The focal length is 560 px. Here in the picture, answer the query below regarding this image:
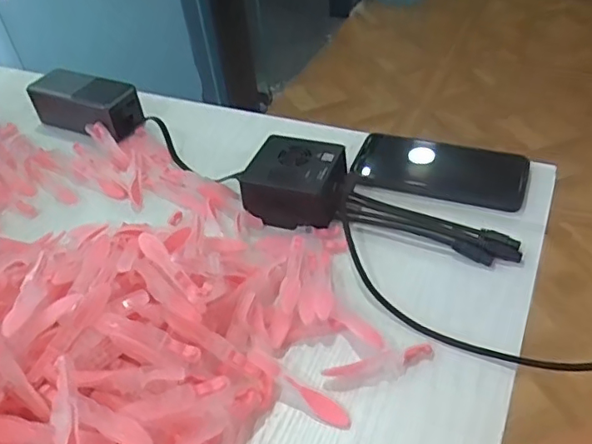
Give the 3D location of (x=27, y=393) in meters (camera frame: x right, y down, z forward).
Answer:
(-0.162, 0.103, 0.341)

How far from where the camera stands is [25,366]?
35.5 cm

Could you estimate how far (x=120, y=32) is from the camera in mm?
1856

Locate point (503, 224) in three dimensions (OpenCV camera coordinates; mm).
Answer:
(174, 2, 469)

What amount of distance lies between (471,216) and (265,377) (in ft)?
0.75

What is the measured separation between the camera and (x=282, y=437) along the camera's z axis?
0.36m

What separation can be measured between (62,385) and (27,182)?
324mm

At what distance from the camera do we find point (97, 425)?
33.2 cm

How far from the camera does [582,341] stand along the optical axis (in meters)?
1.31

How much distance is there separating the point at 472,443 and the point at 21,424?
26.8 centimetres

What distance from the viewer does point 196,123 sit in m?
0.65

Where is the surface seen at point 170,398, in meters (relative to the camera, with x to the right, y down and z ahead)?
(-0.078, 0.109, 0.349)

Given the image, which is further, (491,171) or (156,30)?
(156,30)

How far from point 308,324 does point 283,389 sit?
1.95 inches

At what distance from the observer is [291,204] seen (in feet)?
1.57

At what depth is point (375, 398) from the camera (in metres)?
0.38

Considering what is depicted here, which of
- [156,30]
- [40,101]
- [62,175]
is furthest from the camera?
[156,30]

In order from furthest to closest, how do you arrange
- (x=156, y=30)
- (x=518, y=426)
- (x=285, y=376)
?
(x=156, y=30) → (x=518, y=426) → (x=285, y=376)

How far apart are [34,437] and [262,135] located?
0.38 metres

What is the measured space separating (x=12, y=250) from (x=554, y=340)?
1.25m

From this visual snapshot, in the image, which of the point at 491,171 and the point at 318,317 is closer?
the point at 318,317

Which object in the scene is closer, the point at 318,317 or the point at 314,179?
the point at 318,317

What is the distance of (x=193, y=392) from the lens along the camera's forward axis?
1.155 ft
